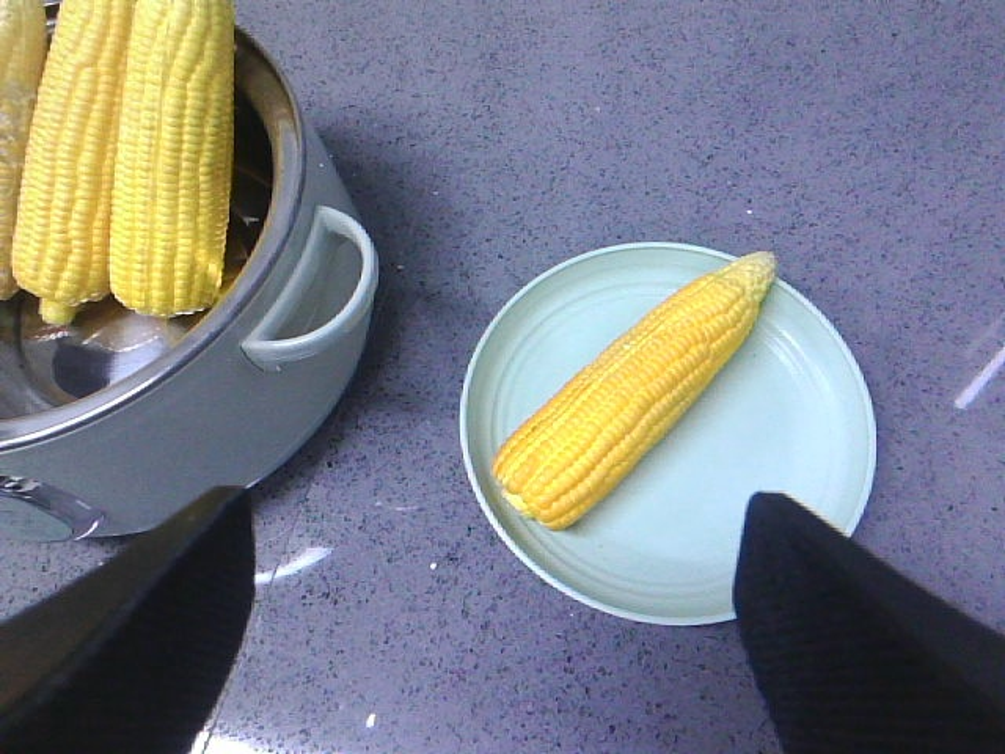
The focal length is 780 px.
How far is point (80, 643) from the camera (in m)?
0.075
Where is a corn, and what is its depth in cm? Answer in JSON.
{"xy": [573, 451], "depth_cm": 35.2}
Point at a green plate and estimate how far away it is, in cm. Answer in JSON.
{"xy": [782, 423], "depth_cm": 39.0}
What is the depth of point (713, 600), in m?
0.346
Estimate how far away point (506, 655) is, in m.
0.362
